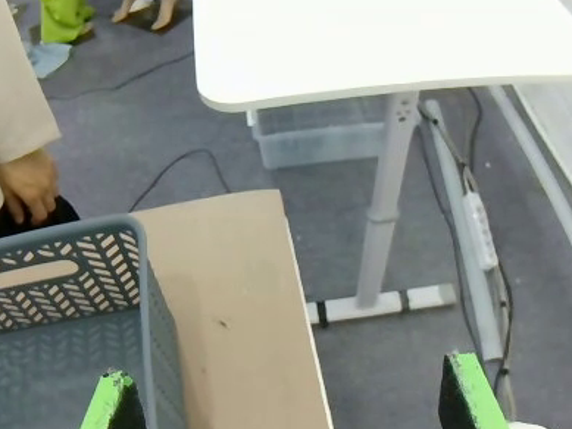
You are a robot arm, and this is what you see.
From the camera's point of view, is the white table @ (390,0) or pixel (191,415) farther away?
The white table @ (390,0).
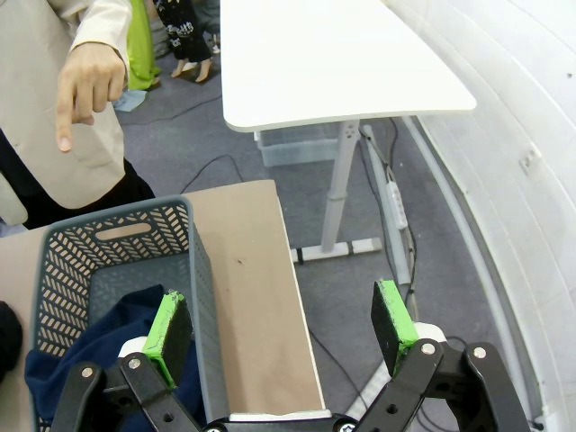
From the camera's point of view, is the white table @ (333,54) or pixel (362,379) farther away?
Pixel (362,379).
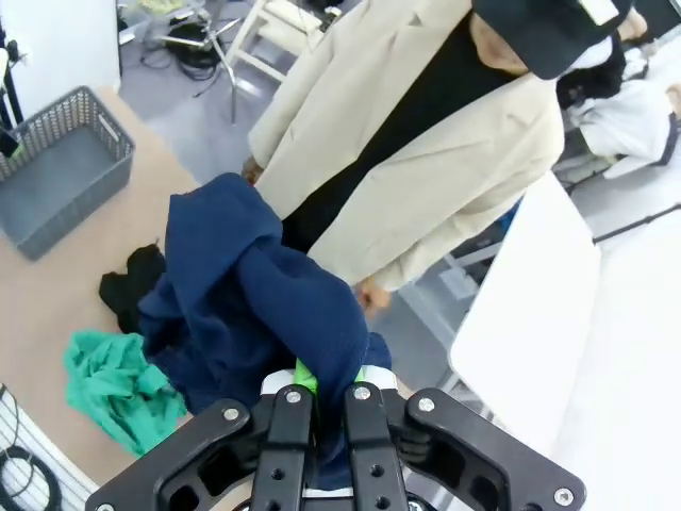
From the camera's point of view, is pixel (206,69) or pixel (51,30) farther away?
Pixel (206,69).
